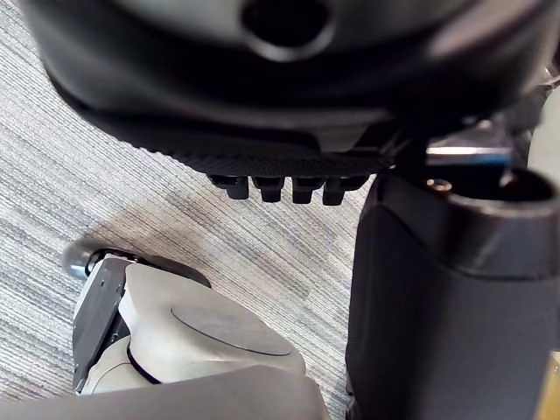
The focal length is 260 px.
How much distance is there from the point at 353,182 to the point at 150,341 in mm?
127

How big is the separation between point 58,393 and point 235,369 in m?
0.44

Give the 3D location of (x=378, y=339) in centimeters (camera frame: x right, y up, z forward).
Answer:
(1.7, -2.3, 5.1)

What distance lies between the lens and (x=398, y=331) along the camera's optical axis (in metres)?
0.05

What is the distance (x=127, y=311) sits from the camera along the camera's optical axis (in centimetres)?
15.6

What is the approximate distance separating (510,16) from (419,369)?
5.3cm

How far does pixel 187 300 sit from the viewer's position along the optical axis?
0.17 metres

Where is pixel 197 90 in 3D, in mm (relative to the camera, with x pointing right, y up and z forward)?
(-16, 23, 45)

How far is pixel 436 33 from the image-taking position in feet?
0.12

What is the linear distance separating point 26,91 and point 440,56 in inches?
20.99

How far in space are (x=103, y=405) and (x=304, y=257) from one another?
0.43 m

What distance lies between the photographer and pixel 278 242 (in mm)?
475

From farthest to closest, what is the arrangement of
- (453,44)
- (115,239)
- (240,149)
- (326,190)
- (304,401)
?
(115,239), (326,190), (304,401), (240,149), (453,44)

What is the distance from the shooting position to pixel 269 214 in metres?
0.47

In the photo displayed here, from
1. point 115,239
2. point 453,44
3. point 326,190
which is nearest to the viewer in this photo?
point 453,44

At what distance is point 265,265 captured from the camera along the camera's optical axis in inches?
18.14

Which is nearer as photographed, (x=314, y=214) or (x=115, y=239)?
(x=115, y=239)

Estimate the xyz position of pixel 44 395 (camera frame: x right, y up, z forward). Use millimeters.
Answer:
(-347, -240, 354)

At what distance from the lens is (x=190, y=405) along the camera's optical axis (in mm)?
75

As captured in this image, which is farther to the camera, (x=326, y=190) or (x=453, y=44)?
(x=326, y=190)

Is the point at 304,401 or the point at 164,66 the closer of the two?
the point at 164,66

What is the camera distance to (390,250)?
0.05m

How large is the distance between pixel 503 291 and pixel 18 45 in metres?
0.59
